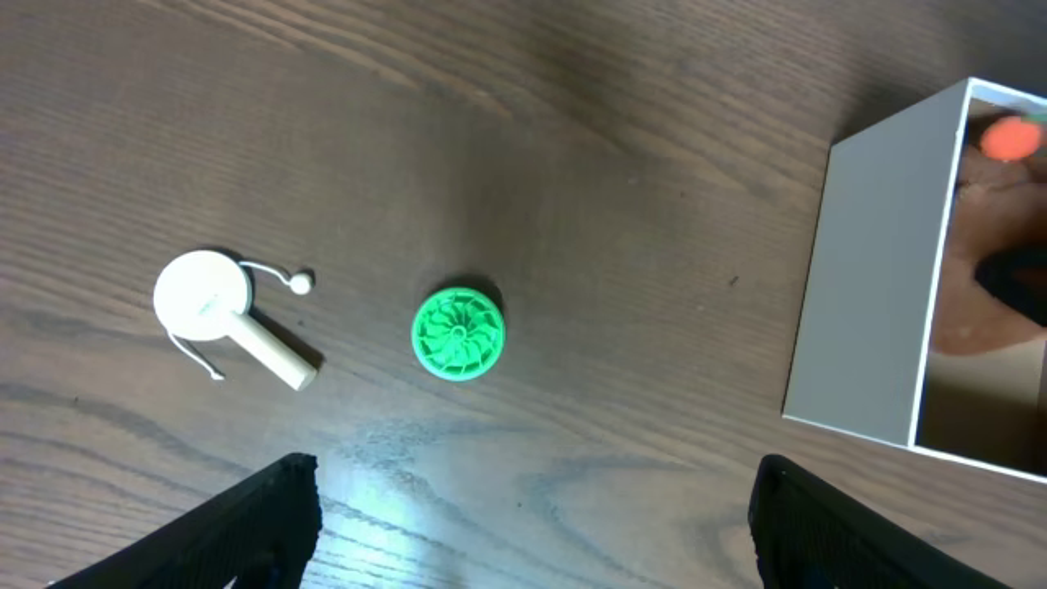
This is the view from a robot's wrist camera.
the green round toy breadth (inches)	2.1
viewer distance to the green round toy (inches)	11.7
